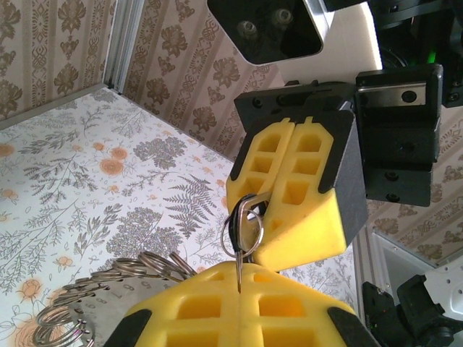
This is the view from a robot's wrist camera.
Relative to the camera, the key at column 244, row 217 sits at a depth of 10 cm.
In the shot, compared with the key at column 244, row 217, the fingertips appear lower.
